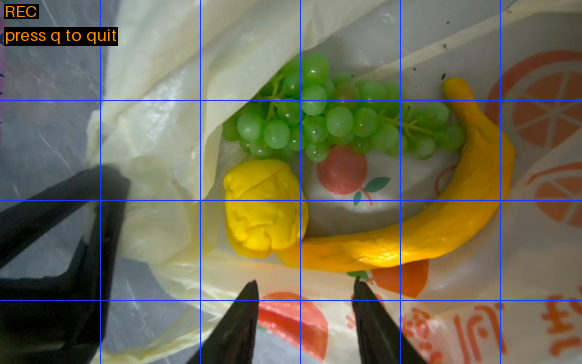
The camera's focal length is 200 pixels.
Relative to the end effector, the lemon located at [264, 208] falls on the left.
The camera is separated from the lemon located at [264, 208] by 13.3 cm.
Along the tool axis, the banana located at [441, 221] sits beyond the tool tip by 4.5 cm.
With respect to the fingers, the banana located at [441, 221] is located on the right.
